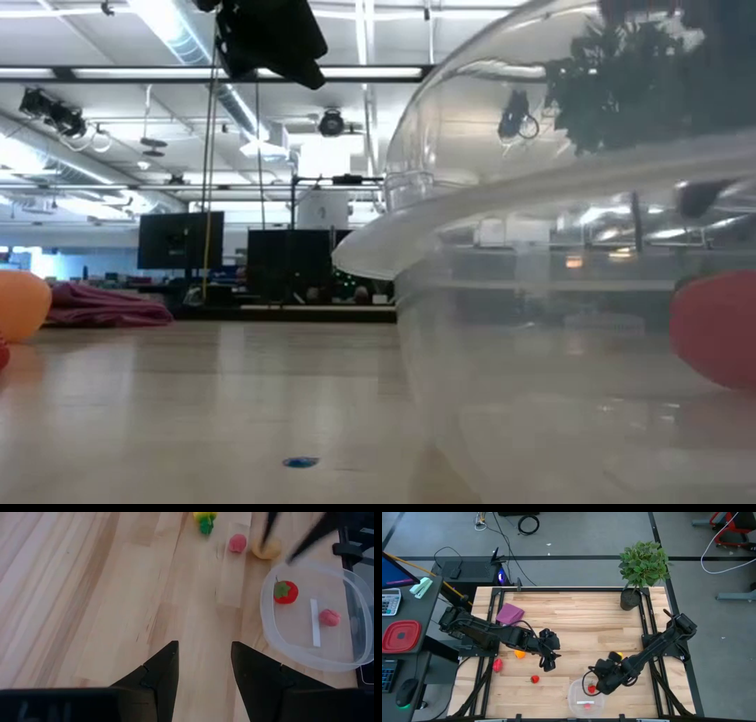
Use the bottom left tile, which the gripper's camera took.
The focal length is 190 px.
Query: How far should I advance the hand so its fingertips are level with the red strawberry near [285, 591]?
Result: 20.8cm
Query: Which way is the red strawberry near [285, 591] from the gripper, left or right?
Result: right
